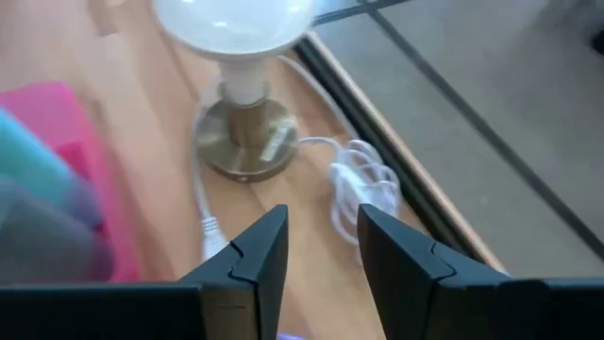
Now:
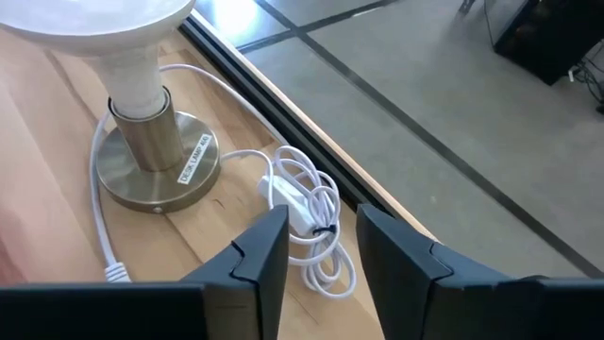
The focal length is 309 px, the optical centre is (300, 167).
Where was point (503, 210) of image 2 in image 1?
[563, 223]
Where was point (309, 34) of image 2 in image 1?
[379, 11]
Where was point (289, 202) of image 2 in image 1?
[352, 190]
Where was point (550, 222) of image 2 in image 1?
out of view
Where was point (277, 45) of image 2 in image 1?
[346, 21]
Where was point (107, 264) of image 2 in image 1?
[203, 217]
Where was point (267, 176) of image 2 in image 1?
[336, 163]
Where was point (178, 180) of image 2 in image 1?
[260, 157]
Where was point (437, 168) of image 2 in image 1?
[495, 169]
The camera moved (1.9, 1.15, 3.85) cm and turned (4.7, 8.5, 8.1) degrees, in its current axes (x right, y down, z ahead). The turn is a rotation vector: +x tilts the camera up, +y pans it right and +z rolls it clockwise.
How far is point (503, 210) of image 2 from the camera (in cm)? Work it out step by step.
Match in image 1: (563, 223)
Lens distortion: small
With the camera's turn undone = (563, 223) rotated by (-4.7, -8.5, -8.1) degrees = (501, 211)
Parallax in x = 501 − 503 = -2 px, too small to triangulate
Depth by eye ≈ 139.4 cm
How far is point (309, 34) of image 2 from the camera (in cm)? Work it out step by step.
Match in image 1: (379, 11)
Lens distortion: small
With the camera's turn undone = (379, 11) rotated by (-4.7, -8.5, -8.1) degrees = (310, 39)
Parallax in y = 39 − 34 = 5 px, too small to triangulate
Depth by eye ≈ 194.4 cm
